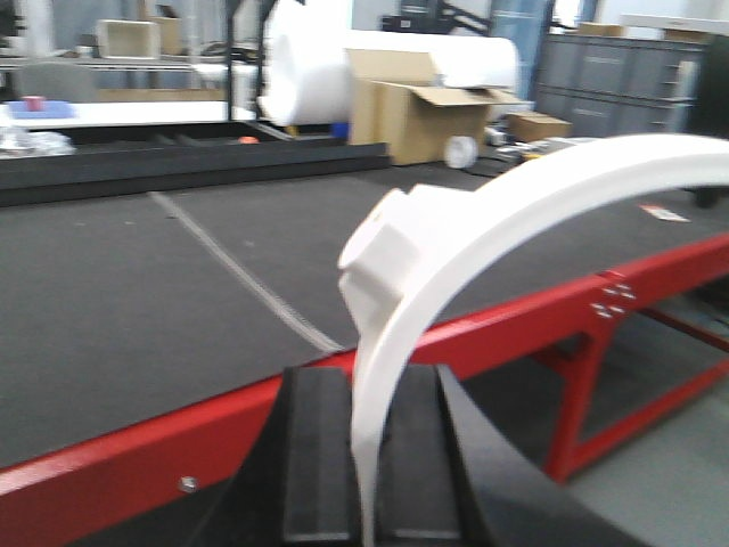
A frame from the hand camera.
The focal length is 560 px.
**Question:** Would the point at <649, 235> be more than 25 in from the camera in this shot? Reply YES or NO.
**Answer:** YES

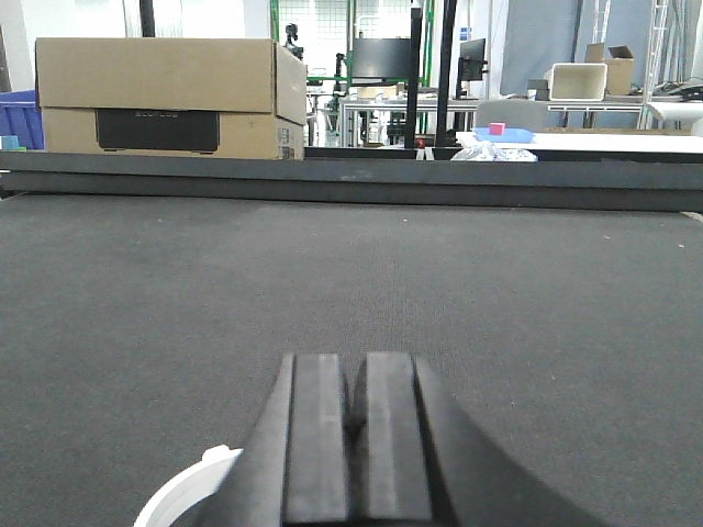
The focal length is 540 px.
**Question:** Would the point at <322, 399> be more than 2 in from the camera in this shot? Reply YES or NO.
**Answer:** YES

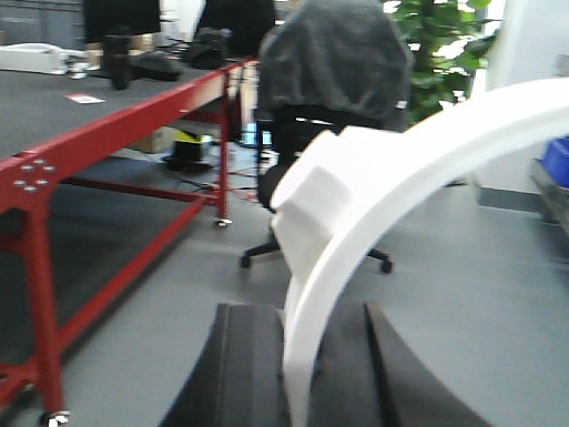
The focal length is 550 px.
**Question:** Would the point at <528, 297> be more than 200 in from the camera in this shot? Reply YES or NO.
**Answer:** NO

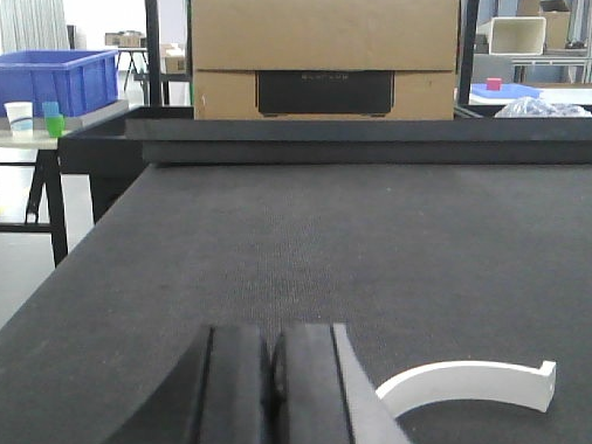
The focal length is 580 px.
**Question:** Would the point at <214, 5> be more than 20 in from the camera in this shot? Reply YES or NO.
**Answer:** YES

